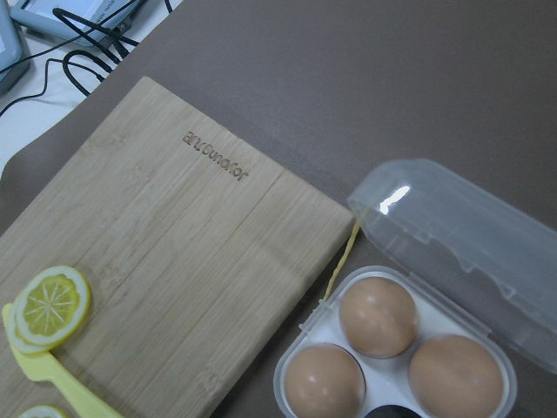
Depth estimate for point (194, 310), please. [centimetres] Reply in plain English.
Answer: In this image, the depth of point (194, 310) is roughly 28.0 cm.
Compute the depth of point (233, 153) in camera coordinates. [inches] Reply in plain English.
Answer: From the lens, point (233, 153) is about 12.5 in away.
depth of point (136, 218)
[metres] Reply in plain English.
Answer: From the viewpoint of this photo, point (136, 218) is 0.322 m away.
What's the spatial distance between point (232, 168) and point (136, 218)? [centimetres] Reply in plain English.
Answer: A straight line from point (232, 168) to point (136, 218) would be 8.7 cm long.
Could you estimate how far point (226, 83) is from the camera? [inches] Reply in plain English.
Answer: In this image, the depth of point (226, 83) is roughly 14.4 in.
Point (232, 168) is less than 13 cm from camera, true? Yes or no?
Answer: No
